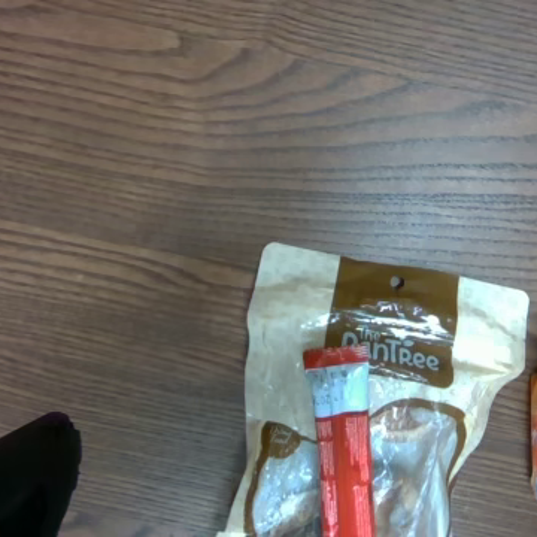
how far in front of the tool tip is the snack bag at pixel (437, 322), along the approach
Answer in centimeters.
~15.5 cm.
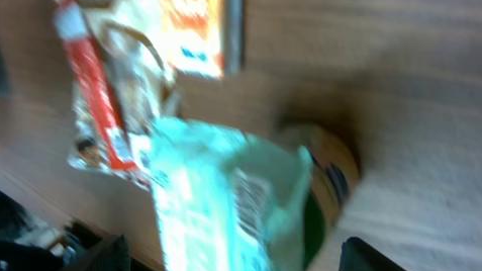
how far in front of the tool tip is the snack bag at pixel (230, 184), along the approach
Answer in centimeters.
~3.2 cm.
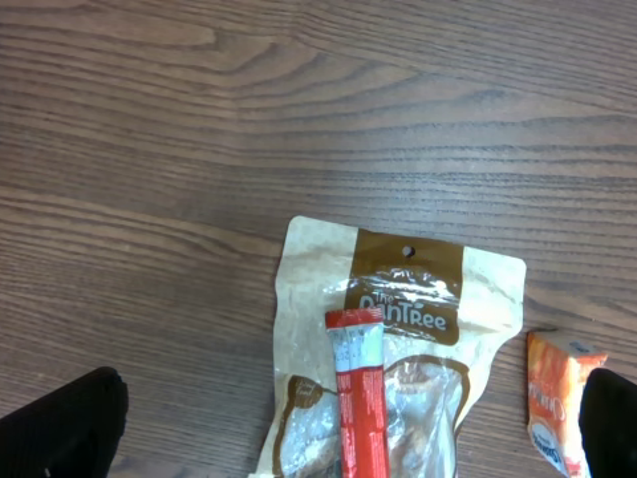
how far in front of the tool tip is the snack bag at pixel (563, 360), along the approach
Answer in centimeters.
~11.6 cm.
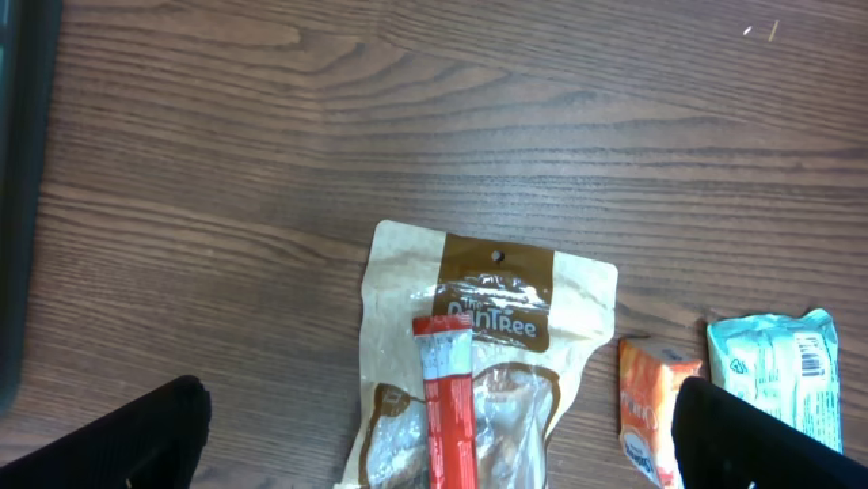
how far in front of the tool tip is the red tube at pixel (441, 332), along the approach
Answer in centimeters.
~13.1 cm.
